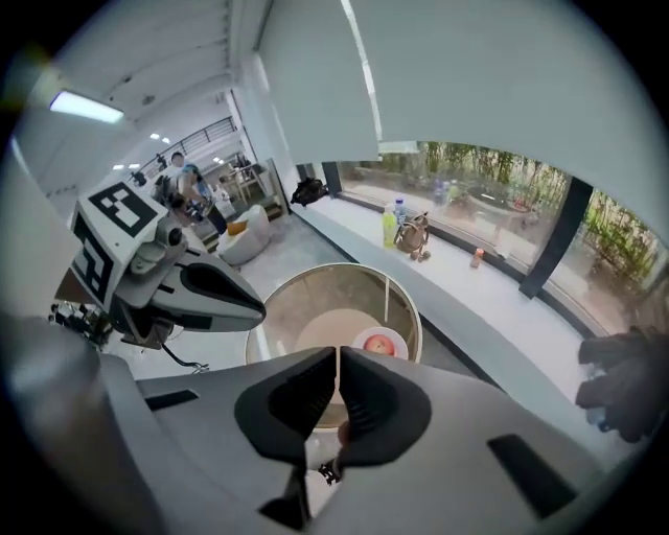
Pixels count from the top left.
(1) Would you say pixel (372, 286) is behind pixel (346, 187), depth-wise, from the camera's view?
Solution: no
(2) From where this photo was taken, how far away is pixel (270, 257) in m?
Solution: 1.98m
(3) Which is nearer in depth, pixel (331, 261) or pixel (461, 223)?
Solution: pixel (461, 223)
